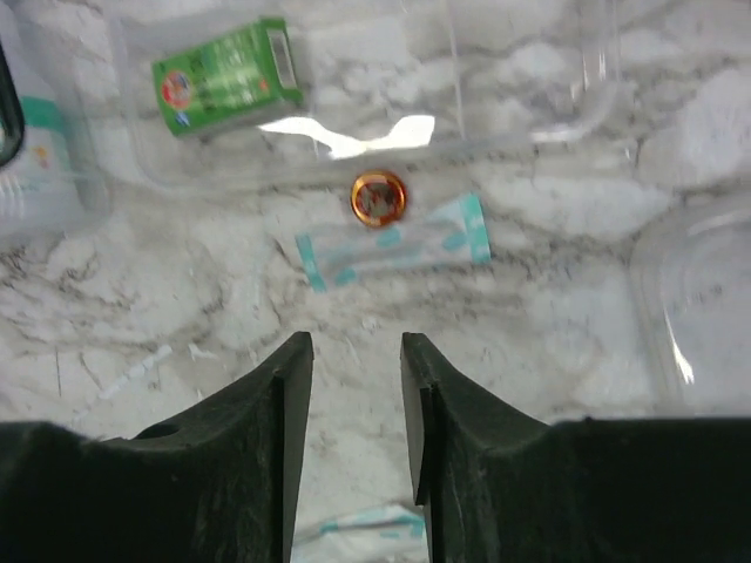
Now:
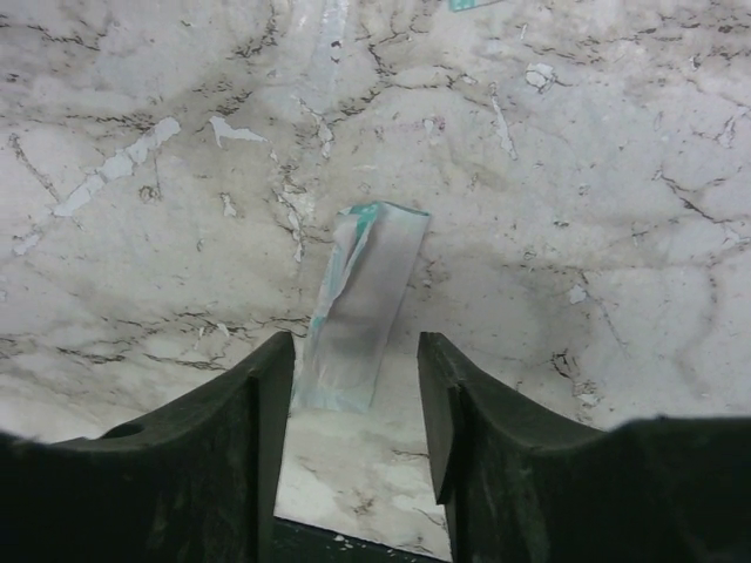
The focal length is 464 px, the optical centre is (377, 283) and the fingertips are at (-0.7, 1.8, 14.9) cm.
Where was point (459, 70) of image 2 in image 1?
[324, 322]
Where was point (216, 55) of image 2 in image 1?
[192, 313]
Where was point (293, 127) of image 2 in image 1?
[235, 351]
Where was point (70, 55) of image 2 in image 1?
[114, 312]
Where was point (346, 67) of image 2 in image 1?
[261, 320]
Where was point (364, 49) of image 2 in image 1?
[271, 311]
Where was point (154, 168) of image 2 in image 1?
[157, 372]
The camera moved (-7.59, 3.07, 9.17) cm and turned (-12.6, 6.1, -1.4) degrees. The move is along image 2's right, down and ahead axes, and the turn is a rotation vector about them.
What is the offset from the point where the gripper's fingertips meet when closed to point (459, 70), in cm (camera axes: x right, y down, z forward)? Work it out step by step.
Same point in image 1: (324, 322)
Lens distortion: small
With the camera's turn undone = (324, 322) rotated by (12.6, -6.1, 1.4) degrees = (273, 217)
Disparity in x = 273 - 459 = -186 px
Pixels from centre = 273 - 377 = -104 px
Depth = (focal length * move right - pixels from centre * move ahead) / disparity = (464 * (-7.59) - (-104) * 9.17) / (-186) = (-3521.76 - (-953.68)) / (-186) = -2568.08 / (-186) = 13.8 cm
Right of the camera = (x - centre x) * depth / focal length = (459 - 377) * 13.8 / 464 = 2.4 cm
Down from the camera = (y - centre y) * depth / focal length = (70 - 283) * 13.8 / 464 = -6.3 cm
From the fingertips = (right, down, depth) - fingertips = (2.4, -6.3, 13.8) - (-0.7, 1.8, 14.9) = (3.1, -8.1, -1.1) cm
Between the fingers? no
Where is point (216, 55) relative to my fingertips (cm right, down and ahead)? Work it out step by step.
Same point in image 1: (192, 313)
Lens distortion: small
With the camera's turn undone = (192, 313) rotated by (12.6, -6.1, 1.4) degrees = (130, 204)
Disparity in y = 204 - 55 = 149 px
Pixels from centre = 204 - 283 = -79 px
Depth = (focal length * move down - pixels from centre * move ahead) / disparity = (464 * 3.07 - (-79) * 9.17) / 149 = (1424.48 - (-724.43)) / 149 = 2148.91 / 149 = 14.4 cm
Right of the camera: about -5.1 cm
Down from the camera: about -7.2 cm
From the fingertips = (right, down, depth) - fingertips = (-5.1, -7.2, 14.4) - (-0.7, 1.8, 14.9) = (-4.4, -9.0, -0.5) cm
Between the fingers? no
